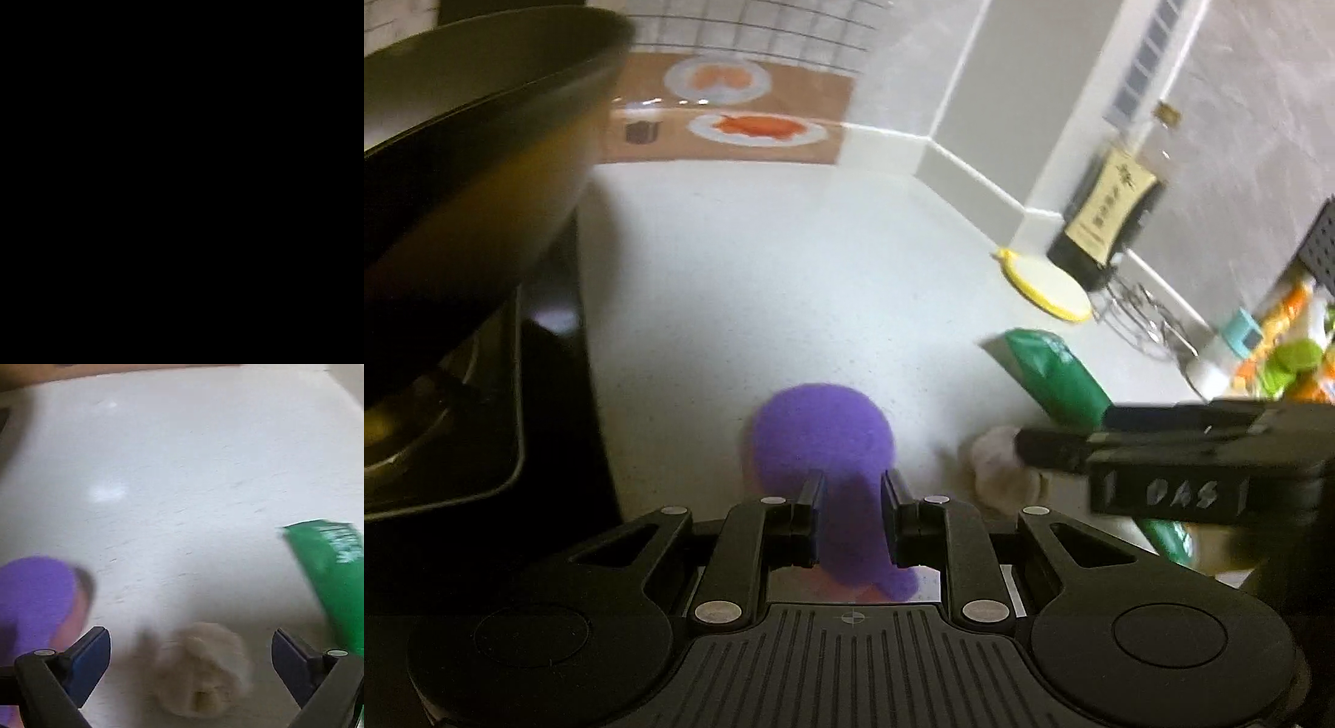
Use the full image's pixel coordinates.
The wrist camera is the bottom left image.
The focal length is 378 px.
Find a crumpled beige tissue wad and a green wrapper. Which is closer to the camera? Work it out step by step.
Crumpled beige tissue wad: pixel (203, 672), depth ≈ 18.0 cm
Green wrapper: pixel (352, 591), depth ≈ 21.2 cm
Comparison: 18.0 < 21.2
Closer: crumpled beige tissue wad
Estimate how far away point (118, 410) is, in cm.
41.8
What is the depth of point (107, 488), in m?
0.326
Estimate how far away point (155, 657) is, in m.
0.223
